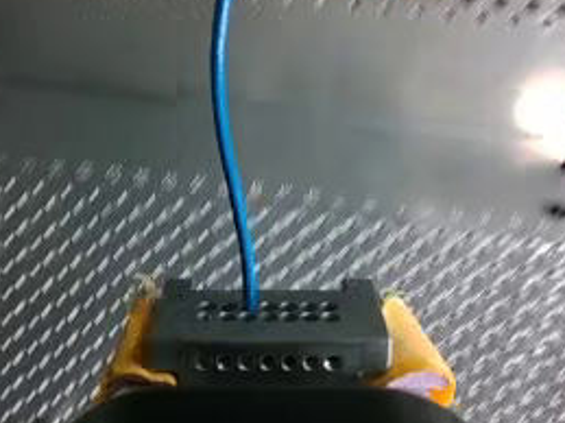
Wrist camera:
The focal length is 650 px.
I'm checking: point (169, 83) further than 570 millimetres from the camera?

No.

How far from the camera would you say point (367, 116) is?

Around 442 millimetres.

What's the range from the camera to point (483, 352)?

Around 479 millimetres.

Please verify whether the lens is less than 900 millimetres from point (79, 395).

Yes.

